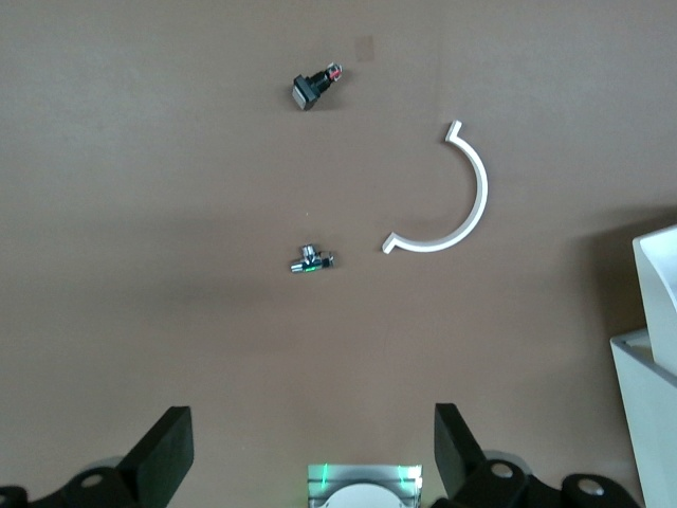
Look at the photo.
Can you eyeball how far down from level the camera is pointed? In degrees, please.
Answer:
74 degrees
